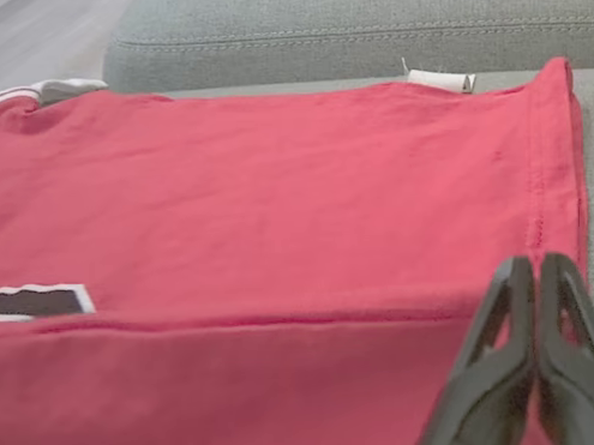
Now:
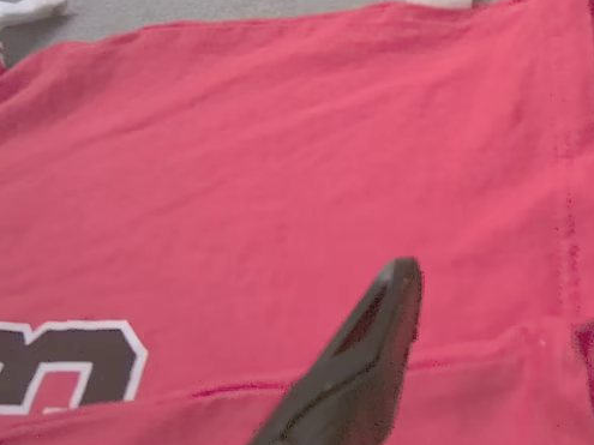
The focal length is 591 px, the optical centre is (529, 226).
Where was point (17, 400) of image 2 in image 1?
out of view
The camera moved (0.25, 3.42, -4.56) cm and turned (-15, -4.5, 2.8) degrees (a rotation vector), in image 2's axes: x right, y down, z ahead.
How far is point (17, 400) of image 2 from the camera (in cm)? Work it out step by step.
Match in image 1: out of view, so can't triangulate
Depth ≈ 16.9 cm
